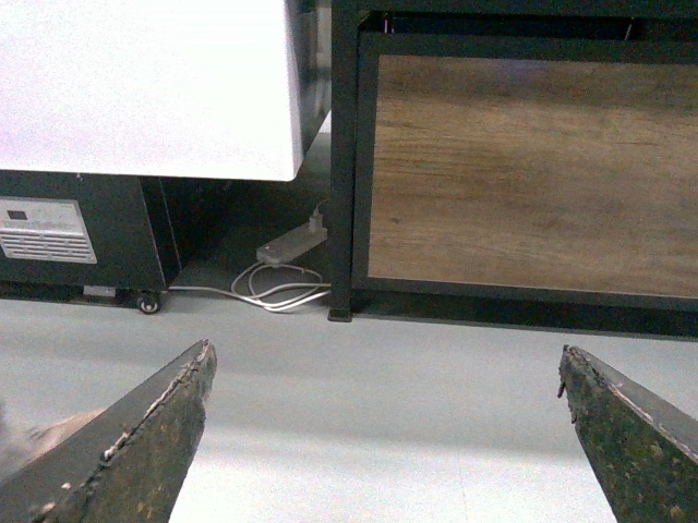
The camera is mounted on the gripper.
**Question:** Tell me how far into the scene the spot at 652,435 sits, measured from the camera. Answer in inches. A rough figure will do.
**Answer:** 3 inches from the camera.

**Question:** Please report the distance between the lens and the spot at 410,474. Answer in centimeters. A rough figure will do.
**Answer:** Close to 67 centimeters.

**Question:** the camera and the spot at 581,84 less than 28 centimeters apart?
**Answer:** no

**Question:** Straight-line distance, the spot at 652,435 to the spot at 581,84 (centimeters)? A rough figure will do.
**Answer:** Estimated: 71 centimeters.

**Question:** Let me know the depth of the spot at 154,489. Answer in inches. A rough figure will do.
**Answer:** Around 3 inches.

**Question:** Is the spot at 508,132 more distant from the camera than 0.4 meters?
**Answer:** yes

